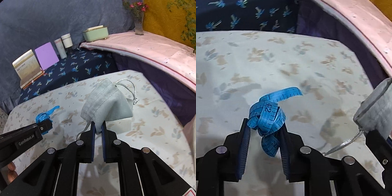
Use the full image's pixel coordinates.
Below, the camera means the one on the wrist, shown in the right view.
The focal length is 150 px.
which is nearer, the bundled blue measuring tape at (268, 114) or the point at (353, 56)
Looks like the bundled blue measuring tape at (268, 114).

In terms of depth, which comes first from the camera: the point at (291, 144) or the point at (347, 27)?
Should be the point at (291, 144).

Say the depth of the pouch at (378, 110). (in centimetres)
Its depth is about 12.6 centimetres.

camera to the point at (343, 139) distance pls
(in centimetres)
21.2 centimetres from the camera.

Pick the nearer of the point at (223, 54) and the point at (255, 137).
Looks like the point at (255, 137).

